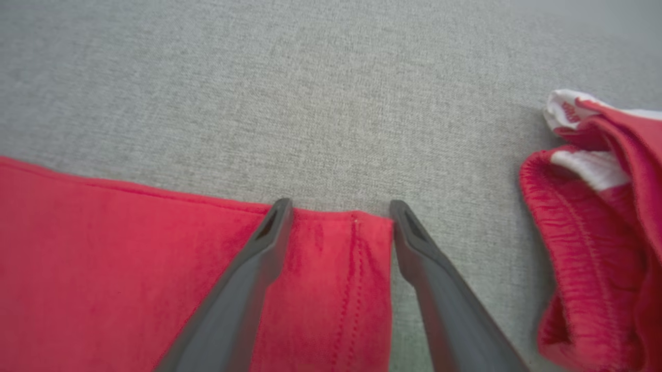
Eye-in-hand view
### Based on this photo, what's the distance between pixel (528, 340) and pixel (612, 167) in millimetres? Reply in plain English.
Between pixel (528, 340) and pixel (612, 167), the distance is 73 mm.

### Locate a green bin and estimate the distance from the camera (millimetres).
The camera can't see the green bin from here.

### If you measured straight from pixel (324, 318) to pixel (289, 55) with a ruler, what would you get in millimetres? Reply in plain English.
The direct distance between pixel (324, 318) and pixel (289, 55) works out to 122 mm.

